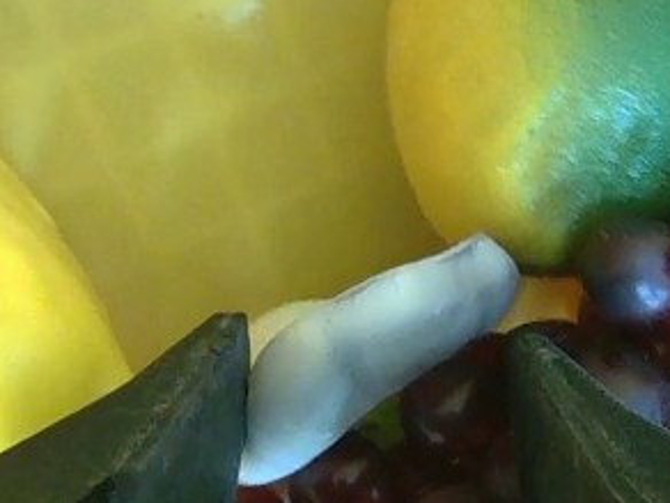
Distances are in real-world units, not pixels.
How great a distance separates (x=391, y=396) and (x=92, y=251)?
0.289 ft

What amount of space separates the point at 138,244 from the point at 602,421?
12.9 centimetres

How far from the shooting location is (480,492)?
12.9 centimetres

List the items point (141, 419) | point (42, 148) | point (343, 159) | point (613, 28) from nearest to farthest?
1. point (141, 419)
2. point (613, 28)
3. point (42, 148)
4. point (343, 159)

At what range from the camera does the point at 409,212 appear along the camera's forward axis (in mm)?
220

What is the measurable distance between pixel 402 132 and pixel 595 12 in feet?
0.130

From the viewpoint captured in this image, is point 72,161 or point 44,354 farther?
point 72,161

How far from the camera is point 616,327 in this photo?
13.2cm

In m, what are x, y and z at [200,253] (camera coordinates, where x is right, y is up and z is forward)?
(-0.031, 0.000, 0.208)

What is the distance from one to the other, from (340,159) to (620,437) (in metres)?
0.126

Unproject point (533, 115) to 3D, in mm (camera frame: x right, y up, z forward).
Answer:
(31, 21, 139)

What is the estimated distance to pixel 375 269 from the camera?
8.84 inches

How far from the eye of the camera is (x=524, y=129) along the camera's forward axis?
0.459 feet

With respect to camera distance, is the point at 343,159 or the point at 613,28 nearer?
the point at 613,28

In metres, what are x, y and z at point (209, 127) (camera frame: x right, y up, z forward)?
(-0.027, 0.027, 0.196)

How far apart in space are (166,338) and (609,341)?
0.116 m

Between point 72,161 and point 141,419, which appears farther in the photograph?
point 72,161

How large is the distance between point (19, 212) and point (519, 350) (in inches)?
3.46

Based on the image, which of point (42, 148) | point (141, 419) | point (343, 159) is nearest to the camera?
point (141, 419)

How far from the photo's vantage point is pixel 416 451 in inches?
5.53

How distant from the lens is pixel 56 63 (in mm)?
180

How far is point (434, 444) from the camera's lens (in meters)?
0.137

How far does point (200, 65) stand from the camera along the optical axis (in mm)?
189
